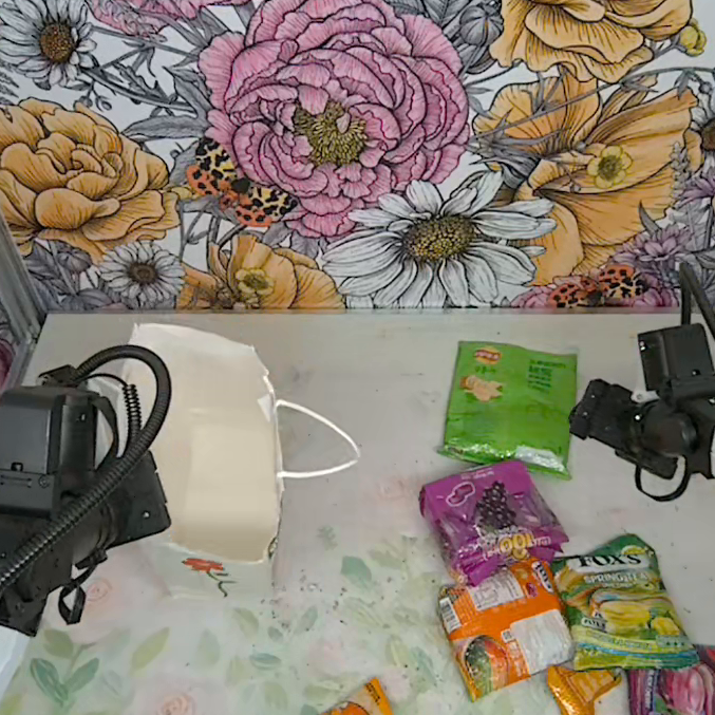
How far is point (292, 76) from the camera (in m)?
0.974
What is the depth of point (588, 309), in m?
1.287
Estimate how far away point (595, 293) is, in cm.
125.8
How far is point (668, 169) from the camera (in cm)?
108.5
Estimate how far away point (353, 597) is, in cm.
93.9
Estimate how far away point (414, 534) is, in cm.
98.7
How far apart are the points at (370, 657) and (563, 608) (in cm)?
22.4
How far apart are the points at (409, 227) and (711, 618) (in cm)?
64.0
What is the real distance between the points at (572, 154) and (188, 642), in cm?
77.5
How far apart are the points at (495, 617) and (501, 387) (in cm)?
34.9
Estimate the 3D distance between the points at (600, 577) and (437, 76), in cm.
62.9
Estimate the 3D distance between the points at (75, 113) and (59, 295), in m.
0.334
